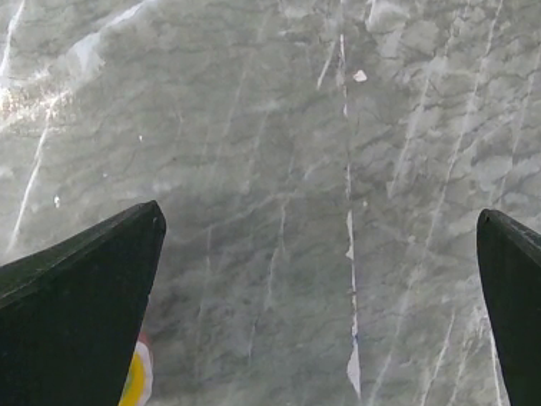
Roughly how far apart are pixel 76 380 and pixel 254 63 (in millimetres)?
170

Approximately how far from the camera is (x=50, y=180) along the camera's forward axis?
0.752 feet

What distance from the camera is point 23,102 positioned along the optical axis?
0.737 ft

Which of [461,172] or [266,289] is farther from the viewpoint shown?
[461,172]

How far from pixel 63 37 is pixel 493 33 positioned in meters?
0.21

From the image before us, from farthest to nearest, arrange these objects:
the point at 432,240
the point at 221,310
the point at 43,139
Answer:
the point at 432,240 > the point at 221,310 > the point at 43,139

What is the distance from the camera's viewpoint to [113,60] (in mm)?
233

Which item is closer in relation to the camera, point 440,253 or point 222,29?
point 222,29

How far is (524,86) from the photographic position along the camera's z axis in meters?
0.29

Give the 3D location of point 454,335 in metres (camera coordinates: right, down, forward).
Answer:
(0.095, 0.068, 0.286)

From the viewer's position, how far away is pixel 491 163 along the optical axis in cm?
28.8

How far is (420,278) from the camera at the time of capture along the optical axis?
27.8 cm

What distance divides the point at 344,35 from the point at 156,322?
0.15m

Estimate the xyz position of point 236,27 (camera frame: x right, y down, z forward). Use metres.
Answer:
(-0.015, -0.078, 0.246)

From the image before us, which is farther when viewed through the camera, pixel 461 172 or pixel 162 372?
pixel 461 172

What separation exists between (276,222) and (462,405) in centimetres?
14.1

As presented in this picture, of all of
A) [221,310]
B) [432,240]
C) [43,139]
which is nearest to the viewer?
[43,139]

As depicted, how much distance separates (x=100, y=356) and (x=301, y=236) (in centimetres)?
14.8

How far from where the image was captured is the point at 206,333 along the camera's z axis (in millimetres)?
250

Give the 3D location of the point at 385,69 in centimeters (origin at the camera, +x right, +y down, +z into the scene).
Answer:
(5.7, -6.6, 26.7)

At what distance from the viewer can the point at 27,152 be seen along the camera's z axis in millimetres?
226

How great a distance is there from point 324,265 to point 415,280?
0.05 meters

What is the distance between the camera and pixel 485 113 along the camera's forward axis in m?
0.28
